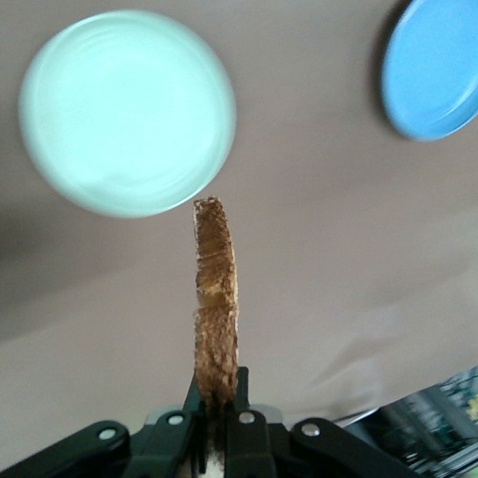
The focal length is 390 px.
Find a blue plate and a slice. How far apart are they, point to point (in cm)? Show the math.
Blue plate: at (449, 64), depth ≈ 50.8 cm
Slice: at (215, 299), depth ≈ 14.2 cm
Gap in the image plane ≈ 38.2 cm
Depth gap = 50.8 - 14.2 = 36.6 cm
Straight-line distance = √(gap in the image plane² + depth gap²) = √(38.2² + 36.6²) = 52.9 cm
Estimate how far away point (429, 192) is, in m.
0.618
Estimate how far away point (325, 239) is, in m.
0.585
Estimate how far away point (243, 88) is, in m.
0.437
